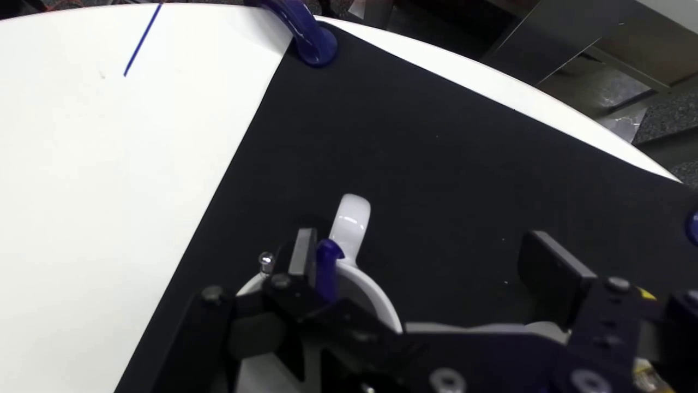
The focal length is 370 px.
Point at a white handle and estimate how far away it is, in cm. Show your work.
Location: (352, 216)
Endpoints: (332, 224), (364, 233)
Size in the image = √((364 − 332)² + (233 − 224)²) = 33 px
Physical size ≈ 1.7 cm
Depth = focal length × physical size / size in the image = 370 × 1.7 / 33 = 19.1 cm
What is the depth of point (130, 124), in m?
0.281
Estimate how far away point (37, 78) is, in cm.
28.2
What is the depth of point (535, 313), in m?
0.275
